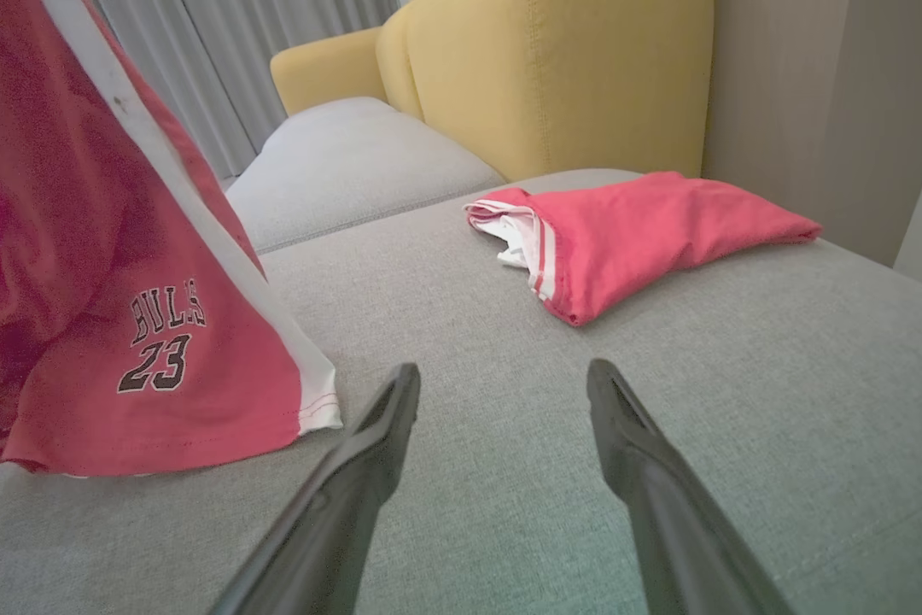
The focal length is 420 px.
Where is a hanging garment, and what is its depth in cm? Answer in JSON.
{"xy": [122, 324], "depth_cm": 21.6}
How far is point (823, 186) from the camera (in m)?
0.580
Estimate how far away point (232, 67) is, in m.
2.932
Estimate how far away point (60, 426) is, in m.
0.193
